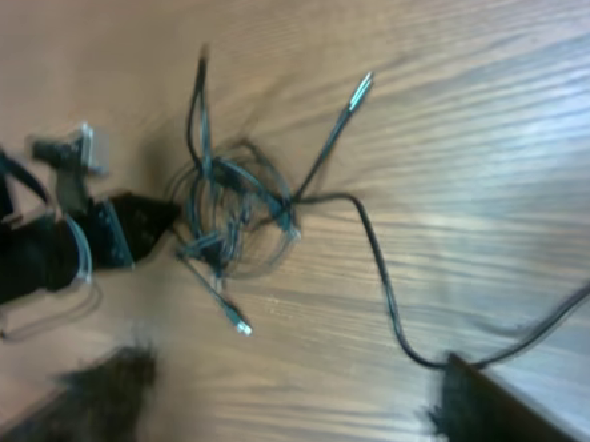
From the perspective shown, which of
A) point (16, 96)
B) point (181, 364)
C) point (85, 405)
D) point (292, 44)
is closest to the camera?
point (85, 405)

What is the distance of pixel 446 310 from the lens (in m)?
0.323

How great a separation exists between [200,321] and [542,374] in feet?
1.053

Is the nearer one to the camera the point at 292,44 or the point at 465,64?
the point at 465,64

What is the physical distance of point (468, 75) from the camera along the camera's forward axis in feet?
0.985

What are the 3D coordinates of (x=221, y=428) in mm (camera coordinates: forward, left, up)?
(462, 78, -220)

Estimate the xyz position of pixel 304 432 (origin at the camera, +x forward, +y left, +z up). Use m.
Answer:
(0.404, -0.009, -0.196)

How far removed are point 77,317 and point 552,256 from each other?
0.575 metres

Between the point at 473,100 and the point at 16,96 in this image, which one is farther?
the point at 16,96

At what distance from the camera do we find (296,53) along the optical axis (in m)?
0.375

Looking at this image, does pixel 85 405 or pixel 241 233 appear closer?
pixel 85 405

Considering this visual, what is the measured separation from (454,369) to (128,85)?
509 mm

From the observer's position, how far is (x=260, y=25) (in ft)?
1.288

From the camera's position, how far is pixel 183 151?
1.508ft

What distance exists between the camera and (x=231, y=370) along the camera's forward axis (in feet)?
1.468

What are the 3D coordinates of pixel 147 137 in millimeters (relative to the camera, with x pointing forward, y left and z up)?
(490, 168, 95)

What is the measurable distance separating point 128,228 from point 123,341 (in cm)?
24.3

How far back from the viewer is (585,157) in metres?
0.268

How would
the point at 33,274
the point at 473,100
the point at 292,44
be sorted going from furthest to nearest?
the point at 292,44, the point at 33,274, the point at 473,100

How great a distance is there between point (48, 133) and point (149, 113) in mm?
216

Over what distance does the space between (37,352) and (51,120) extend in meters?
0.354

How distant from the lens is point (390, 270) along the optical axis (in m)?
0.344

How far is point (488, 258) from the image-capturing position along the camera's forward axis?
30.4 centimetres
